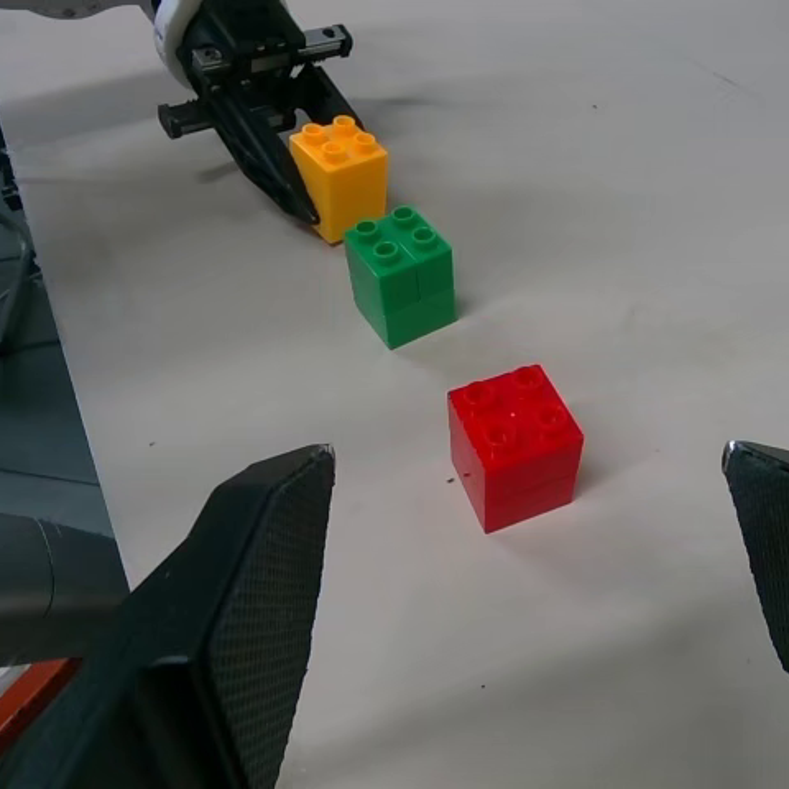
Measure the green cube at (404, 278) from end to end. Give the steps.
Actual size ≈ 4.6 cm
Opposite edges: (381, 219), (425, 333)
Size in pixels = √((425 - 381)² + (333 - 219)²) = 122 px
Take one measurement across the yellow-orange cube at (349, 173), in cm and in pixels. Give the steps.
Actual size ≈ 3.6 cm
Opposite edges: (308, 187), (387, 161)
Size in pixels = √((387 - 308)² + (187 - 161)²) = 83 px
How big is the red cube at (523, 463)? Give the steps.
Actual size ≈ 4.6 cm
Opposite edges: (491, 379), (542, 512)
Size in pixels = √((542 - 491)² + (512 - 379)²) = 142 px
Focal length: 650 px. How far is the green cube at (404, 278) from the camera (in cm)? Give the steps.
Distance from the camera = focal length · actual size / size in pixels = 650 · 4.6 / 122 = 24.5 cm
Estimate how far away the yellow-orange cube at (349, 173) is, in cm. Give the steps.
Distance from the camera = focal length · actual size / size in pixels = 650 · 3.6 / 83 = 28.2 cm
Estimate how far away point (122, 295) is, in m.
0.279
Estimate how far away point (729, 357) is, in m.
0.249
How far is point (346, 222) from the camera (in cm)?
28.5
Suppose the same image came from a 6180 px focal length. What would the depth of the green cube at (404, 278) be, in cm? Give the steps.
Distance from the camera = focal length · actual size / size in pixels = 6180 · 4.6 / 122 = 233.0 cm
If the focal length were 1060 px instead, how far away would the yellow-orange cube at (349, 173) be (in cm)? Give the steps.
Distance from the camera = focal length · actual size / size in pixels = 1060 · 3.6 / 83 = 46.0 cm
